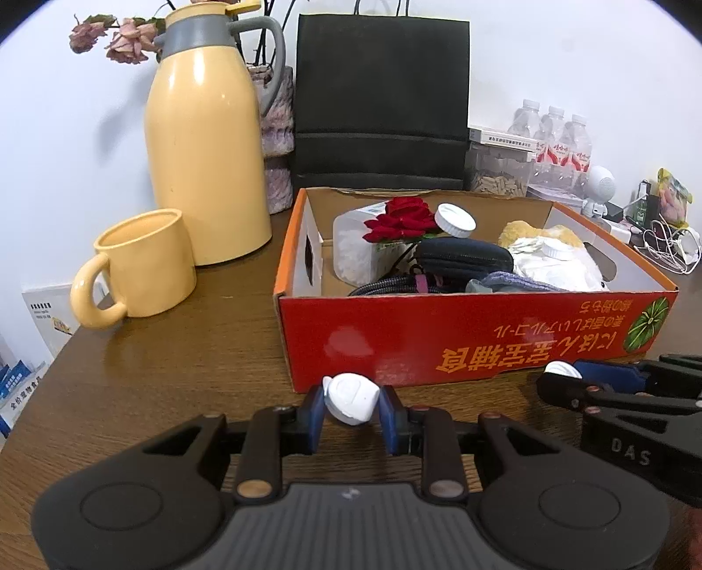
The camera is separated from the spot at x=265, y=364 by 22.0 centimeters.
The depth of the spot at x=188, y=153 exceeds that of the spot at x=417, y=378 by 7.8 centimeters.
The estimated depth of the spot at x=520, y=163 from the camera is 42.4 centimeters.
